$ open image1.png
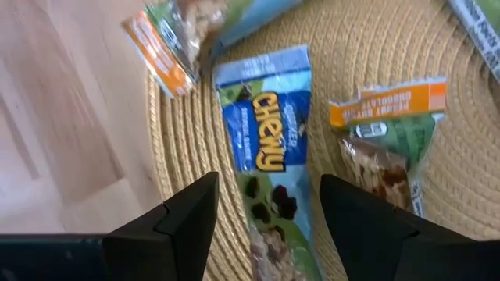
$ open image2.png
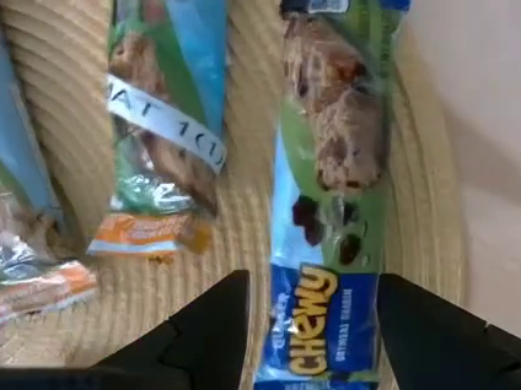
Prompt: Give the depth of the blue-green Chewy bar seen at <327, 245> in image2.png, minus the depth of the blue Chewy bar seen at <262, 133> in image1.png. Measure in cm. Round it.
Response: 2 centimetres

